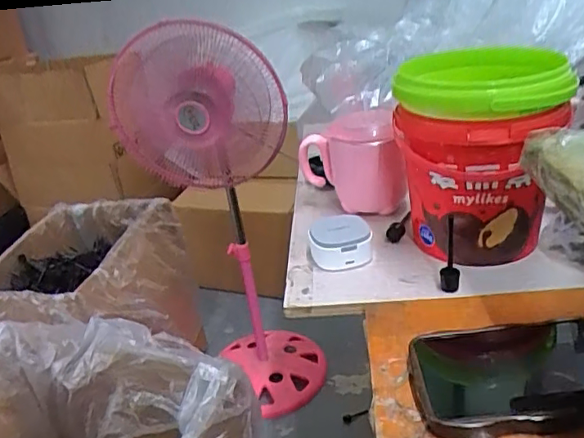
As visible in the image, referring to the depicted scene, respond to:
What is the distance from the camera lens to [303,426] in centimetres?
123.3

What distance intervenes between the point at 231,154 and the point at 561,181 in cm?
85.9

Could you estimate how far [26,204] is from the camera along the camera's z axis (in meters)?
1.907

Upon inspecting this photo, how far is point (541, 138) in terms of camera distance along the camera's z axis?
1.061ft

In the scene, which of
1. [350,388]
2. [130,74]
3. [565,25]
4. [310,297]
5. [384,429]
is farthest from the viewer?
[350,388]

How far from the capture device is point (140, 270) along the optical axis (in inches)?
47.49

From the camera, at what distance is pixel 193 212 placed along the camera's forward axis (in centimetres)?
162.5

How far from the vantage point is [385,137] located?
51.0cm

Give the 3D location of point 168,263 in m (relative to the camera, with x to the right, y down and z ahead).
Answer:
(-0.292, 0.105, 1.296)

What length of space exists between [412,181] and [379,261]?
78 millimetres

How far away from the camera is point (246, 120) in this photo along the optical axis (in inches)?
46.42

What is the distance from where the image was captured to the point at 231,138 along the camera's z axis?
1.080m

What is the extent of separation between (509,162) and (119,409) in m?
0.632

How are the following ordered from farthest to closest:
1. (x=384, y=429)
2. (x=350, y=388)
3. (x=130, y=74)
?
(x=350, y=388)
(x=130, y=74)
(x=384, y=429)

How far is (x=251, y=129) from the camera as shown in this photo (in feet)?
3.897

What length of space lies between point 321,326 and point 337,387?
203 mm

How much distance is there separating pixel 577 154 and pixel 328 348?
49.35 inches

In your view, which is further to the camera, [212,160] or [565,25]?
[212,160]

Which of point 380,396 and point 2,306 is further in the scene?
point 2,306

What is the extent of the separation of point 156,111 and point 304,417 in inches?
29.35

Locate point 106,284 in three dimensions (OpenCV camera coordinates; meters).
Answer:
(-0.368, 0.131, 1.094)

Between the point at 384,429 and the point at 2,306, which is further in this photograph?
the point at 2,306

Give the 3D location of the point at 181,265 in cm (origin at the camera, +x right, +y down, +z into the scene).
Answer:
(-27.5, 11.5, 137.5)
